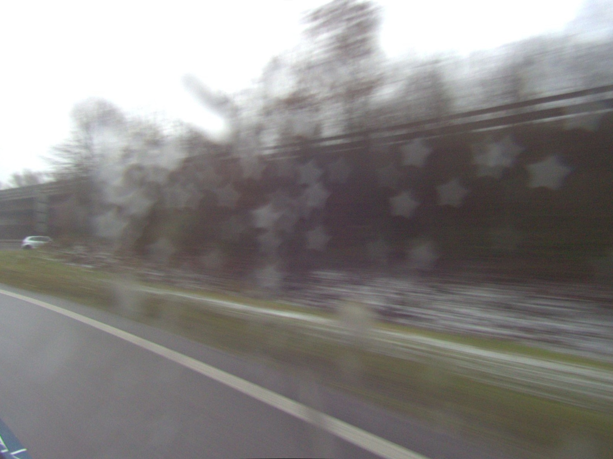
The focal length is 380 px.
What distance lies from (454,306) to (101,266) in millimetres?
15754

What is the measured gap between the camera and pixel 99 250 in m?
19.6

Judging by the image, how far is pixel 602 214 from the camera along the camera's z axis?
25.1ft

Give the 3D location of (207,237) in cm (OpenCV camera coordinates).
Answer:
(-390, 30, 1492)

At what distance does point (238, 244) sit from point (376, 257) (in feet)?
19.1

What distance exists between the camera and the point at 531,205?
33.7 ft

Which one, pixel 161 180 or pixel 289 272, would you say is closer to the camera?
pixel 289 272

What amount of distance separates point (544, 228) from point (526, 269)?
62.4 inches

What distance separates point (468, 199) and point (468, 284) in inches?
98.5

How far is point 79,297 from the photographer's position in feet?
30.1

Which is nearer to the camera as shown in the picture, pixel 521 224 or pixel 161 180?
pixel 521 224

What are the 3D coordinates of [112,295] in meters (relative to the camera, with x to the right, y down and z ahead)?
(-5.26, 1.74, 10.15)

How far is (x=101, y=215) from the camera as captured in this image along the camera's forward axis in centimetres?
2293

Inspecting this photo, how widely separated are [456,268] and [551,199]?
7.83 feet

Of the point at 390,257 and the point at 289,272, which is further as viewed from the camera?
the point at 289,272

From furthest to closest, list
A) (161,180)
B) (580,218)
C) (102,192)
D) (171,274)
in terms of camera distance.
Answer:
(102,192), (161,180), (171,274), (580,218)

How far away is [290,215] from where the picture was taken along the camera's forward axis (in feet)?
47.4

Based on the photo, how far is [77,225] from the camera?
2284 cm

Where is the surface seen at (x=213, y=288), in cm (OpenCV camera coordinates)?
(-304, 188, 1234)

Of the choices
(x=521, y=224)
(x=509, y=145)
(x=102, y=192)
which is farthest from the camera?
(x=102, y=192)

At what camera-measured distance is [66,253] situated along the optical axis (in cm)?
2089

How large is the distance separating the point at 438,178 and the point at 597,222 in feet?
12.1

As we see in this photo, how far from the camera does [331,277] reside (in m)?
10.7
